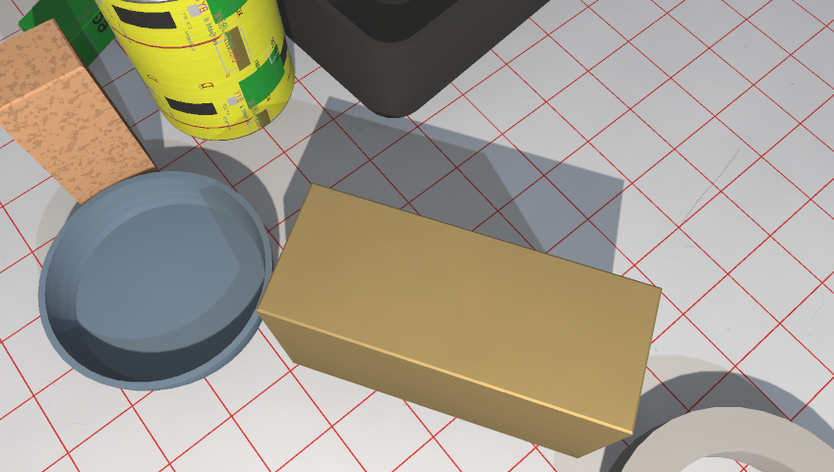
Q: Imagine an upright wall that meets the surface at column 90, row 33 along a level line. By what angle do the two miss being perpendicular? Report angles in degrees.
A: 90
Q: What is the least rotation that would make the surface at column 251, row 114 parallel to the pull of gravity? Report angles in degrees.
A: 0
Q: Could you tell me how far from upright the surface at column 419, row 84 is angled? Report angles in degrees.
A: 0
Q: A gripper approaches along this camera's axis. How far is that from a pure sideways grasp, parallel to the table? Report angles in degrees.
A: 67
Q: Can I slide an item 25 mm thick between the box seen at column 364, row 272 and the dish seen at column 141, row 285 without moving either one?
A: Nope.
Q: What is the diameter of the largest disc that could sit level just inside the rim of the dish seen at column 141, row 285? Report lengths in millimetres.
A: 96
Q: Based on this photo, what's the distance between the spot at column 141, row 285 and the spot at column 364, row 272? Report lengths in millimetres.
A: 135
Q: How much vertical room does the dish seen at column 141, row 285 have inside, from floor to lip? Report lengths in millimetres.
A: 20
